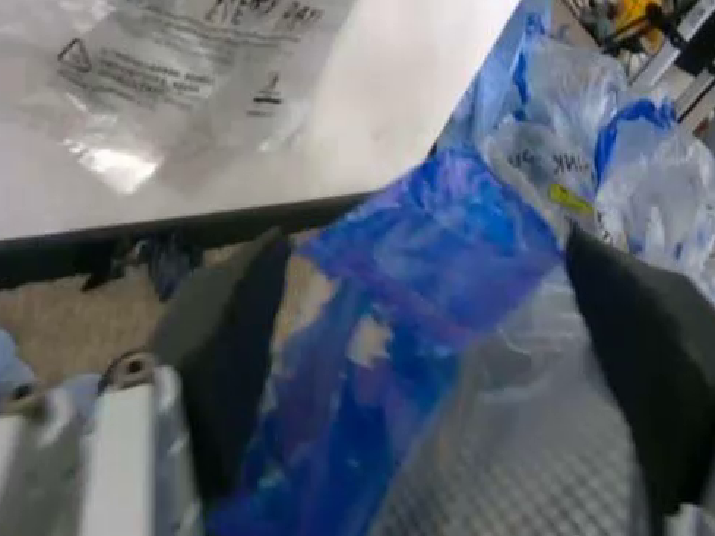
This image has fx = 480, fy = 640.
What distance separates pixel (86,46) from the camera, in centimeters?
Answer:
31.9 cm
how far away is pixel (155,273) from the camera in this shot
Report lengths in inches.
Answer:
22.8 in
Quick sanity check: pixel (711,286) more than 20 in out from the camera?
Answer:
yes
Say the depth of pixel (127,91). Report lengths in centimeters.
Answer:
34.9 cm
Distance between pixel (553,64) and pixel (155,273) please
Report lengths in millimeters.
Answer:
935 mm
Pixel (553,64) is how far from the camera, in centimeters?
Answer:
108.2 cm
